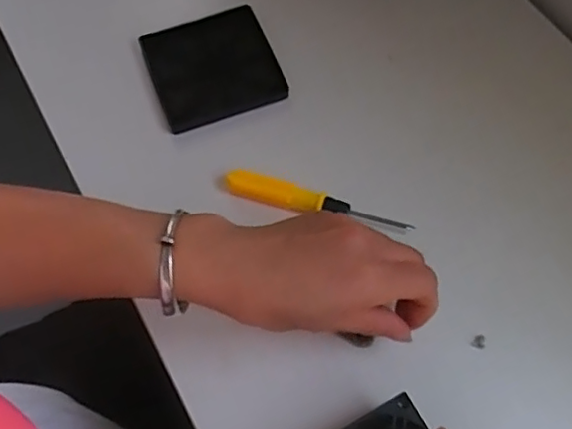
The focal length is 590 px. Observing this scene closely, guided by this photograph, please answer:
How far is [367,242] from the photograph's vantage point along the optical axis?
327 mm

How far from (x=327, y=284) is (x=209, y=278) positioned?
0.063m

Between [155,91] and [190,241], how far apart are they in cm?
19.6

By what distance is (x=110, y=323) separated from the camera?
2.189ft

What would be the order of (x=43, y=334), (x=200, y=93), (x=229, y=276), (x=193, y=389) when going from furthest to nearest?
1. (x=43, y=334)
2. (x=200, y=93)
3. (x=193, y=389)
4. (x=229, y=276)

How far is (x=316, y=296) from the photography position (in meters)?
0.313

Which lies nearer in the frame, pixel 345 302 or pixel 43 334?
pixel 345 302

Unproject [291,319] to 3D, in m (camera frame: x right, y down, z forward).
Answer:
(0.003, 0.058, 0.325)

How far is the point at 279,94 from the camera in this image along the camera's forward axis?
462 millimetres

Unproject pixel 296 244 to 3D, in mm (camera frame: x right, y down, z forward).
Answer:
(6, 16, 320)

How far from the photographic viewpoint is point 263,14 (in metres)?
0.636

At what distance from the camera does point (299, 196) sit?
1.357 feet

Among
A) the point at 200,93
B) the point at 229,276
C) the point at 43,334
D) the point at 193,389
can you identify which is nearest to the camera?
the point at 229,276

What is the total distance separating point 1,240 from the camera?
1.075 feet

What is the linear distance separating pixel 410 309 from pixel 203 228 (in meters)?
0.132

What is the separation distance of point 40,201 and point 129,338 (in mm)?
362

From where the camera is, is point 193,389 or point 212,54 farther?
point 212,54

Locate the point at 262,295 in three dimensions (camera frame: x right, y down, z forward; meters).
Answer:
(-0.013, 0.043, 0.314)

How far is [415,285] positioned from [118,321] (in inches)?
17.25

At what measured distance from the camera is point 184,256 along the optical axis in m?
0.318

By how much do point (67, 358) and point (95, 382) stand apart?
41mm

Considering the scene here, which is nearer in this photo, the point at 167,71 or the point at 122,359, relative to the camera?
the point at 167,71

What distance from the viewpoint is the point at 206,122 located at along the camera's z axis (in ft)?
1.500
